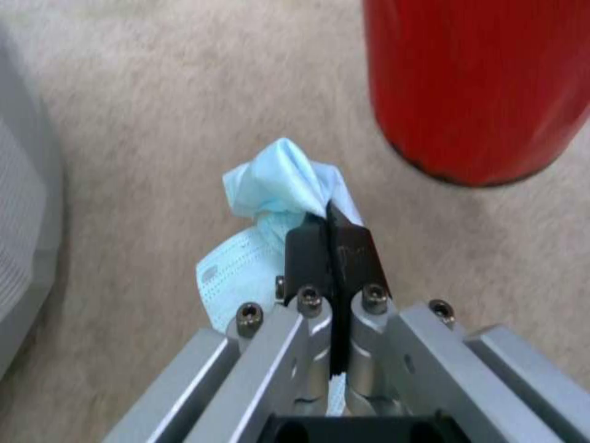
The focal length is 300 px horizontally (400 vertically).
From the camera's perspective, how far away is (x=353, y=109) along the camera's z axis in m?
0.466

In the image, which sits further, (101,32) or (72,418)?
(101,32)

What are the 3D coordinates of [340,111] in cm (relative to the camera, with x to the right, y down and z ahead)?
(6.9, -12.9, 46.2)

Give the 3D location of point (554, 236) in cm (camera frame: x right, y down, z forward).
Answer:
(31.4, 1.2, 36.0)

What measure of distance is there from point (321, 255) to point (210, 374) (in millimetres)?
54

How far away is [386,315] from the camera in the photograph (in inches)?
3.51

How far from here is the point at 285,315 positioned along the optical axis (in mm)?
82

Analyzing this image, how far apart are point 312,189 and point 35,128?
0.990 ft

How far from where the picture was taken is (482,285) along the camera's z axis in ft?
1.059

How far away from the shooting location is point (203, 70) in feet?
1.619

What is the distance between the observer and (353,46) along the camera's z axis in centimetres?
56.4

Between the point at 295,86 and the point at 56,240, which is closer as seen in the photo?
the point at 56,240

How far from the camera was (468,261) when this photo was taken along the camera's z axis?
1.103 ft

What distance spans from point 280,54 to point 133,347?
42.5 cm

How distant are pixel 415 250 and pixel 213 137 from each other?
28.2 centimetres

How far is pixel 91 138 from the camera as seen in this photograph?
397 mm

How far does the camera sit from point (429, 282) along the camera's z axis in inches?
12.64

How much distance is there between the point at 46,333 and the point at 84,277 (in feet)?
0.155

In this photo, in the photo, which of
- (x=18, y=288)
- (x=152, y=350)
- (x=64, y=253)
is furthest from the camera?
(x=64, y=253)

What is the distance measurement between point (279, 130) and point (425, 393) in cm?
38.6

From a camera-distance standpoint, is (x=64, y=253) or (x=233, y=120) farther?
(x=233, y=120)

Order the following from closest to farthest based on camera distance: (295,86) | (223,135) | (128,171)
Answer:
1. (128,171)
2. (223,135)
3. (295,86)

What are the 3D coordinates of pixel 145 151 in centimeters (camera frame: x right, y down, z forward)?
(-19.6, -7.1, 39.1)
